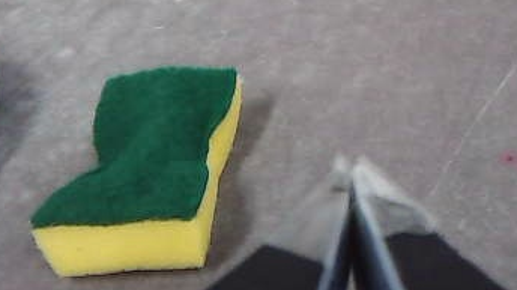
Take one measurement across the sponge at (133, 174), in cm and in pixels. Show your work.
Physical size ≈ 9.9 cm
Edges: (110, 273), (158, 69)
Size in the image = √((158 - 110)² + (273 - 69)²) = 210 px
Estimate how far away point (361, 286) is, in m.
0.115
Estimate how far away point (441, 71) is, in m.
0.366
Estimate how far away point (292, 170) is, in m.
0.316
